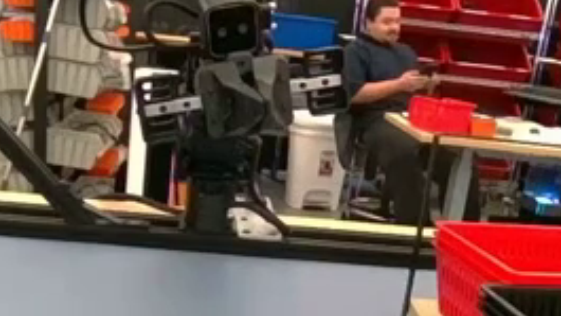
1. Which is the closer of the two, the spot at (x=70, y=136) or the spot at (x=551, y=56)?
The spot at (x=70, y=136).
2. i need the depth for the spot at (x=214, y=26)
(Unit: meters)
About 0.60 meters.
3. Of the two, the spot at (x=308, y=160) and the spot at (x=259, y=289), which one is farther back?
The spot at (x=308, y=160).
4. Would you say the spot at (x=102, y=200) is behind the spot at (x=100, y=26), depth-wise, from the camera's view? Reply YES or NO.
NO.
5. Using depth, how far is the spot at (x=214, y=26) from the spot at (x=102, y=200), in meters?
About 0.33 meters.
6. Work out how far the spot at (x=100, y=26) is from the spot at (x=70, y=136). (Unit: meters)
About 0.44 meters.
